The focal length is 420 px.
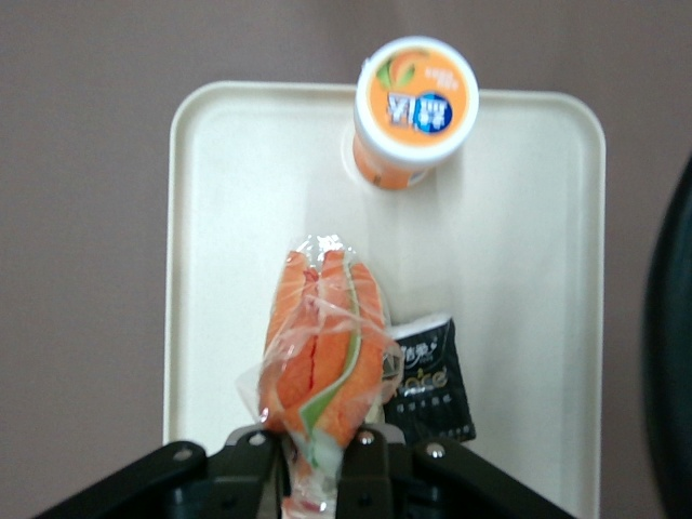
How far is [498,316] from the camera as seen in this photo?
0.261m

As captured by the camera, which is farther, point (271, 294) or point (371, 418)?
point (271, 294)

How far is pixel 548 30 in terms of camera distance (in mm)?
265

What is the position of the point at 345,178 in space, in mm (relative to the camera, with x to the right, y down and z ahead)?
(-3, -50, 259)

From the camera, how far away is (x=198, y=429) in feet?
0.836

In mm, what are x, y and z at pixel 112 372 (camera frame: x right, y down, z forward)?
(-147, 70, 256)

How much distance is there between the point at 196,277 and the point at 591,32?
0.969ft

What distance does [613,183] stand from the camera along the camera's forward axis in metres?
0.265

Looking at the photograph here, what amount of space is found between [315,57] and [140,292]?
0.599ft

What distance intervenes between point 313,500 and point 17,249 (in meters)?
0.244

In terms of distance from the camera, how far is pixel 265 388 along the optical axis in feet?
0.439

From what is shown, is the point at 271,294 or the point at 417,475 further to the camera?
the point at 271,294

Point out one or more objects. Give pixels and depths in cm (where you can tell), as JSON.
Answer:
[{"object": "clear-wrapped sandwich", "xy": [324, 351]}, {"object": "small black packet", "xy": [429, 381], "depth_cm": 22.9}, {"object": "orange-lidded cup", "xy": [414, 108], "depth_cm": 17.8}, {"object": "cream-beige tray", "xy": [239, 162], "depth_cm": 25.7}]

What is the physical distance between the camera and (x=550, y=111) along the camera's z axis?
0.262 metres

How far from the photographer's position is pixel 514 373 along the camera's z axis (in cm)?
26.1

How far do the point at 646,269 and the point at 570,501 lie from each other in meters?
0.155

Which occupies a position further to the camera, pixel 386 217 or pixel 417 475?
pixel 386 217

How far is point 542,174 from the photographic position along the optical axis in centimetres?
26.2
